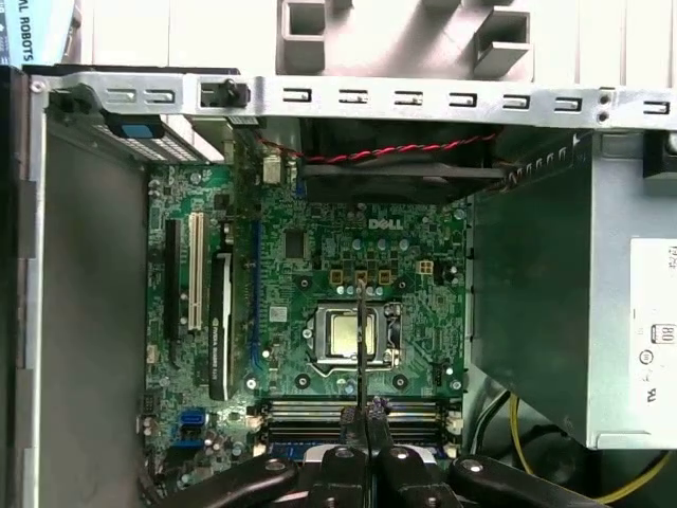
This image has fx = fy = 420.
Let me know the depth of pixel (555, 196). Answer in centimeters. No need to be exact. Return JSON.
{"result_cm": 21}
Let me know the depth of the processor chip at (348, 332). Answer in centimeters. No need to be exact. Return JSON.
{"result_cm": 32}
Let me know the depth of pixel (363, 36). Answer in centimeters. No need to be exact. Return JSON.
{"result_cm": 33}
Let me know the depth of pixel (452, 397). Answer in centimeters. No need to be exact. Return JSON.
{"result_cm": 32}
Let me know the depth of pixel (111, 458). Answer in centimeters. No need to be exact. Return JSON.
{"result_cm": 27}
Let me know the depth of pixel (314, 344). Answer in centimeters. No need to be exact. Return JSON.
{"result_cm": 32}
